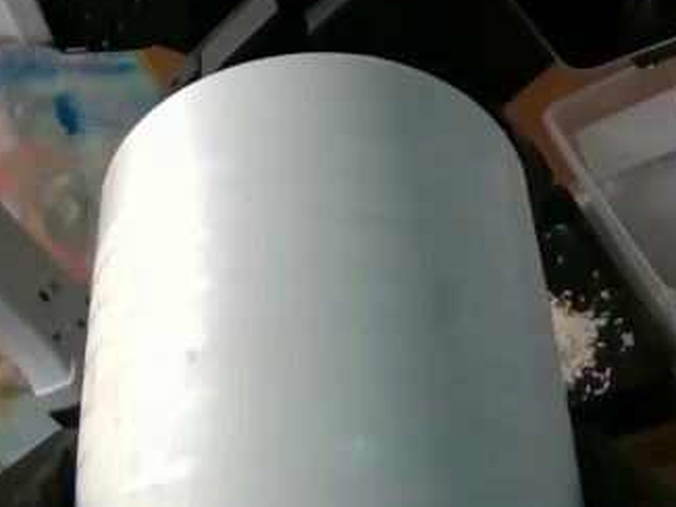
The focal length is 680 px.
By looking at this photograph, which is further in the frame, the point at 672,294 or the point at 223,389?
the point at 672,294

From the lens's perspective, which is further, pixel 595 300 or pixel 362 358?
pixel 595 300

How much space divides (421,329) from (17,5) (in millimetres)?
236

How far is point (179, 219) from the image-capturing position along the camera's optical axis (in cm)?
8.5

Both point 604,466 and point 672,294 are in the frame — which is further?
point 672,294

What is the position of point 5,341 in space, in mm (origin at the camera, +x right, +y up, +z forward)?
(-210, -56, 417)

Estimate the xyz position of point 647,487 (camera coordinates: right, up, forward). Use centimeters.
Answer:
(3.4, -2.5, 7.5)

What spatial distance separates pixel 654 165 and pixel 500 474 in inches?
24.67

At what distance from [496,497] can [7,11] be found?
25.6 centimetres

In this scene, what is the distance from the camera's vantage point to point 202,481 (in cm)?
6.7

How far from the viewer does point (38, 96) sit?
101.8cm

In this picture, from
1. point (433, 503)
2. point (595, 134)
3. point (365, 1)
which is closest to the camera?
point (433, 503)

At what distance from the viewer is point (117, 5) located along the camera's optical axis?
0.746 feet

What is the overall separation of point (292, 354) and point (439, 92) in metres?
0.04

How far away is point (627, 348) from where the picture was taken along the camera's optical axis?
1.563ft

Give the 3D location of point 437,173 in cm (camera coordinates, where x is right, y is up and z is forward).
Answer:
(1.3, 1.0, 8.7)

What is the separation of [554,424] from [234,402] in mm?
39

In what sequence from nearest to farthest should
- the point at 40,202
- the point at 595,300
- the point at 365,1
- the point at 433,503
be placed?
the point at 433,503
the point at 365,1
the point at 595,300
the point at 40,202

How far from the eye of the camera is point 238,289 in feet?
0.25

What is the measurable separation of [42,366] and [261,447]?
40.3 centimetres

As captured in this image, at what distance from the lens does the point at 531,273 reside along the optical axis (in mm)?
93

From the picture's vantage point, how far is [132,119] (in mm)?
1019

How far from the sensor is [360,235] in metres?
0.08
